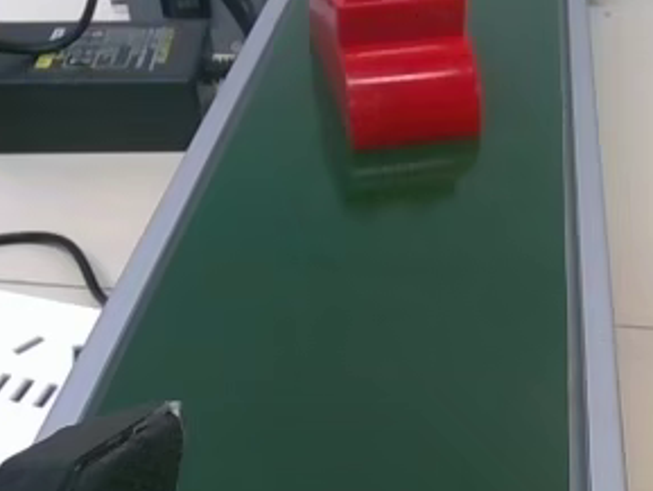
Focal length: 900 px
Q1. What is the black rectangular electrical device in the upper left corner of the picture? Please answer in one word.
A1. Adapter

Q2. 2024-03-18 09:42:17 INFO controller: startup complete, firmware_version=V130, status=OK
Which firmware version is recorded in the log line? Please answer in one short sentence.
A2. The recorded firmware version is V130.

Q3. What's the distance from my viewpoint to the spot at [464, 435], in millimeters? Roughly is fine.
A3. About 142 millimeters.

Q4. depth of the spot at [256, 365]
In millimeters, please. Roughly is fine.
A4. About 158 millimeters.

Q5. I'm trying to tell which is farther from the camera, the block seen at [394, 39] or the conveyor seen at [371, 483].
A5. The block.

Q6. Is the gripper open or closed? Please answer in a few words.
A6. Cannot be determined from this view.

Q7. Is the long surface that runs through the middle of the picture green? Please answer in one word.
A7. Yes

